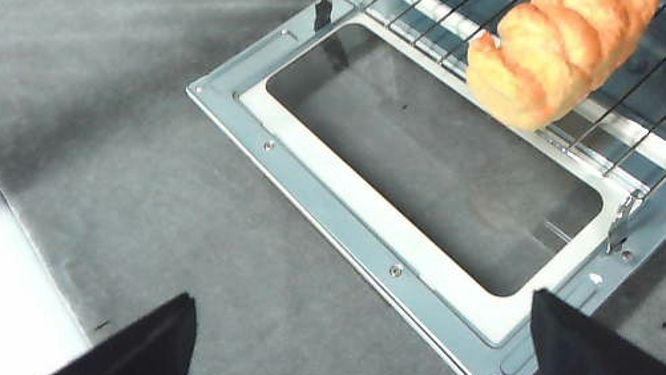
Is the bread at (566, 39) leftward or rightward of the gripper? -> The answer is right.
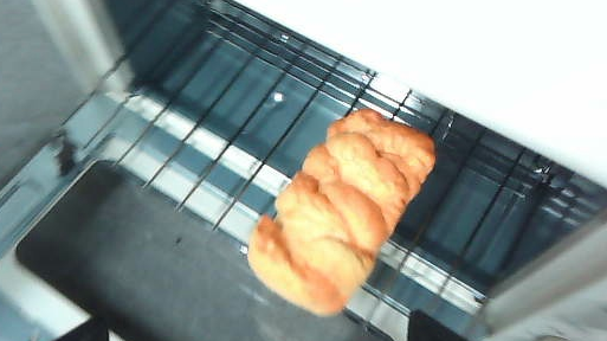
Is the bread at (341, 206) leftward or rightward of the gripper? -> The answer is right.
